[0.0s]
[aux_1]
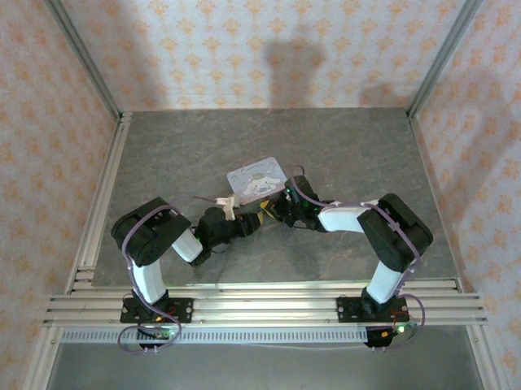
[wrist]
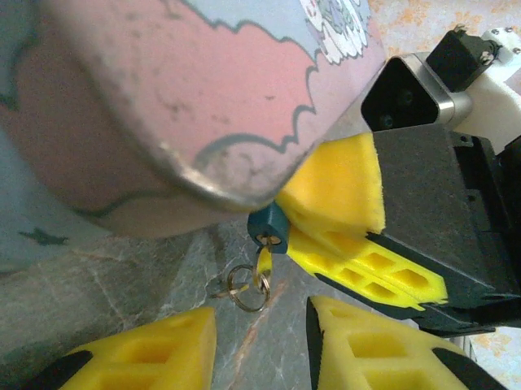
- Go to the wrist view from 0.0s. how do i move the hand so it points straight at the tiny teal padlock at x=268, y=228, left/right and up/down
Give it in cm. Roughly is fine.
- 0 centimetres to the right; 2 centimetres up
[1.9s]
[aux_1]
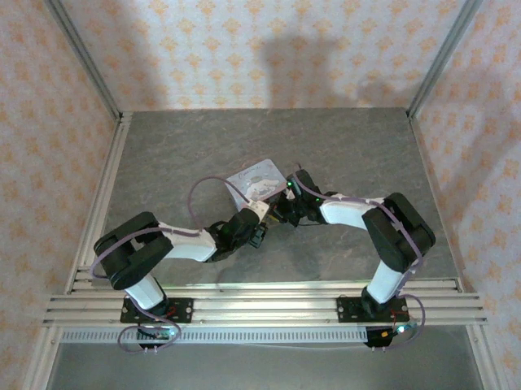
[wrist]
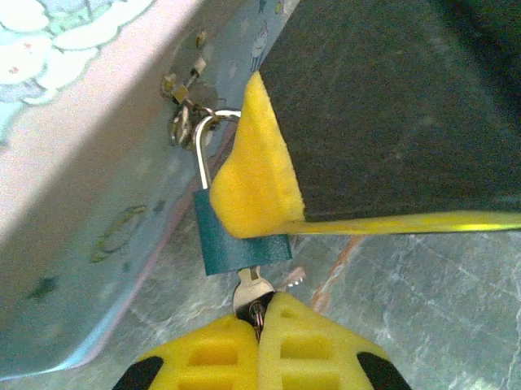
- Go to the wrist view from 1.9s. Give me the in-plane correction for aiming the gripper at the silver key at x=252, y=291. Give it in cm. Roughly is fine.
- 0 centimetres to the left; 1 centimetre up
